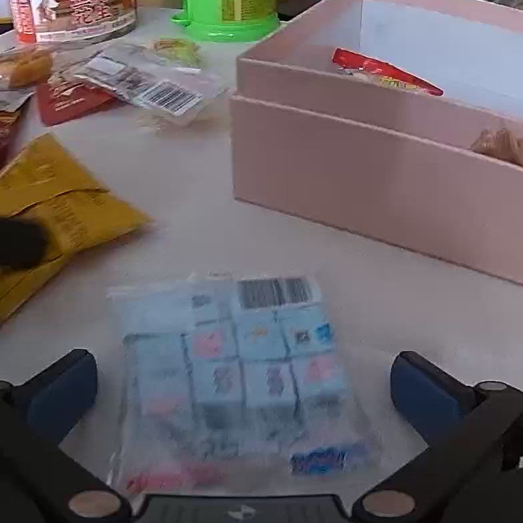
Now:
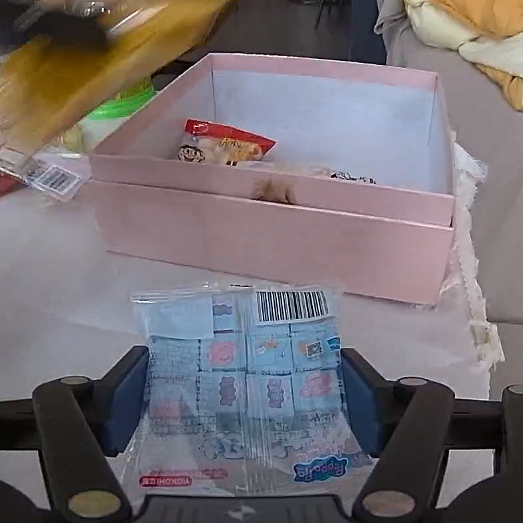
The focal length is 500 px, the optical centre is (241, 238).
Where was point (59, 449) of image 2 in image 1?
on the gripper
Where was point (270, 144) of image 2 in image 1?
[438, 92]
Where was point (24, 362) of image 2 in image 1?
[114, 351]
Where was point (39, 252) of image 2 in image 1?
[139, 189]
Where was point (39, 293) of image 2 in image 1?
[140, 248]
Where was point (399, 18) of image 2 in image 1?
out of view
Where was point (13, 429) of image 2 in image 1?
on the gripper
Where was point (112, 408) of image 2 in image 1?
on the gripper
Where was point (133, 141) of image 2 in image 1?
[282, 58]
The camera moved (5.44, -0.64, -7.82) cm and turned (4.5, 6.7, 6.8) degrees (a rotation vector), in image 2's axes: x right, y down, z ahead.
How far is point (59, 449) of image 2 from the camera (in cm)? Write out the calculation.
Same point in image 1: it moves with the camera, so can't triangulate
Depth ≈ 6.8 cm
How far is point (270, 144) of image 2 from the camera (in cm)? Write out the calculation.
Same point in image 1: (438, 92)
Lens distortion: too large to triangulate
Depth ≈ 37.8 cm
